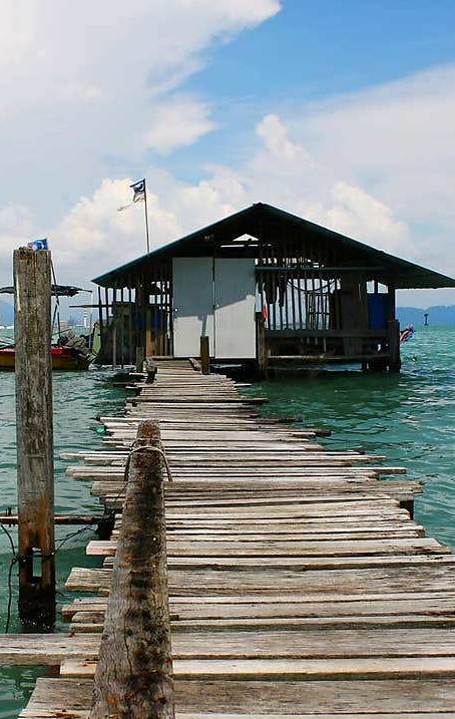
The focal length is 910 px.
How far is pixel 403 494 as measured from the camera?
7985 millimetres

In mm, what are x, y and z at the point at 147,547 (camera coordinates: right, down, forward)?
(-408, 964, 4616)

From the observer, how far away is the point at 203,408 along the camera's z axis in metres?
15.1

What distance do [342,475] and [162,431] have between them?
3940 mm

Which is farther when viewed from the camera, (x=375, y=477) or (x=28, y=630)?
(x=375, y=477)

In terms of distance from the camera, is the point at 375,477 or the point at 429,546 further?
the point at 375,477

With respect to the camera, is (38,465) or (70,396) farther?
(70,396)

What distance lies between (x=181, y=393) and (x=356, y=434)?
14.5ft

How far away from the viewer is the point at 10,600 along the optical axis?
7844mm

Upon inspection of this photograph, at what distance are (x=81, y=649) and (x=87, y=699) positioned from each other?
62cm

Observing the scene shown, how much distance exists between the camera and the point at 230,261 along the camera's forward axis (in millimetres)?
30074

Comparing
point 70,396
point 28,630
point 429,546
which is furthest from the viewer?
point 70,396

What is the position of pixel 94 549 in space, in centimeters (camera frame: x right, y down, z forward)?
(-94, 135, 635)

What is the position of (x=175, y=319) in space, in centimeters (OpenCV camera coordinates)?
(-169, -127, 2983)

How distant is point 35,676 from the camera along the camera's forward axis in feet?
20.9

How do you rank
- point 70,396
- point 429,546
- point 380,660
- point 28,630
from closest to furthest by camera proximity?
point 380,660 → point 429,546 → point 28,630 → point 70,396

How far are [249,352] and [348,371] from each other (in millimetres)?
5902

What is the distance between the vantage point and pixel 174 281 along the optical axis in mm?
29663

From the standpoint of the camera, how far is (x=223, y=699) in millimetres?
3672

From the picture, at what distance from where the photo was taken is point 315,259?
31.4 m

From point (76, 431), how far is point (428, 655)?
16.7 m

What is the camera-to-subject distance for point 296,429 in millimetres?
12531

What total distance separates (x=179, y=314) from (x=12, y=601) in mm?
21776
